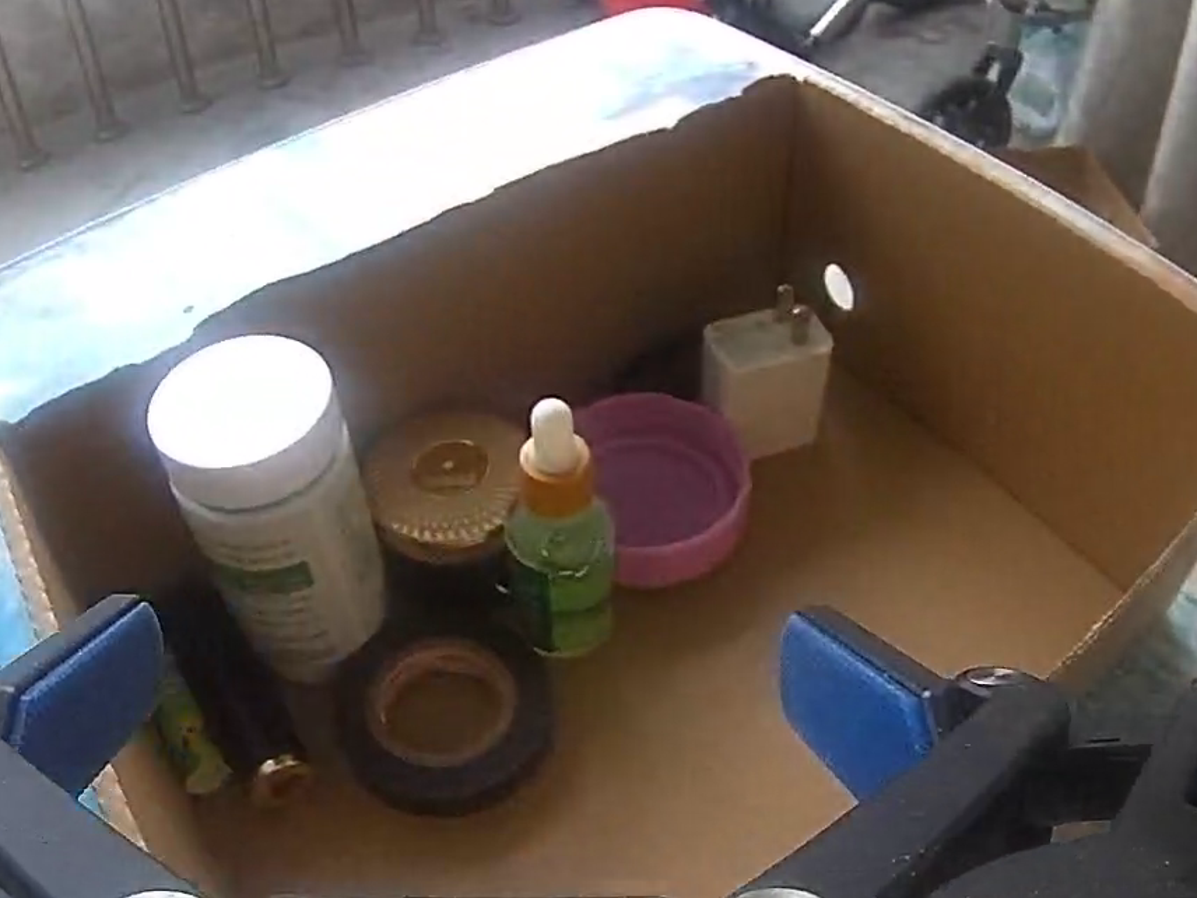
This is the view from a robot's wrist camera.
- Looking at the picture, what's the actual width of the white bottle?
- 1.9 inches
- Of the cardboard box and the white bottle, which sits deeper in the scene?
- the cardboard box
